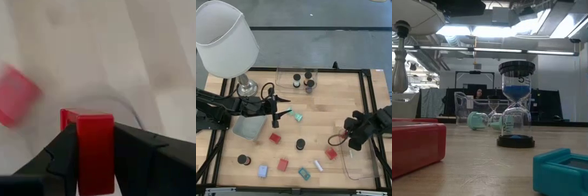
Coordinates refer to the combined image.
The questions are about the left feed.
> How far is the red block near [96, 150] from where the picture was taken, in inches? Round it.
approximately 3 in
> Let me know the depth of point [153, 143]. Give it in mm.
approximately 68 mm
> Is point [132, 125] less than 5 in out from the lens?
no
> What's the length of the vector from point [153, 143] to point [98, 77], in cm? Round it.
approximately 18 cm
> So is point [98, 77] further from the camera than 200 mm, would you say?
yes
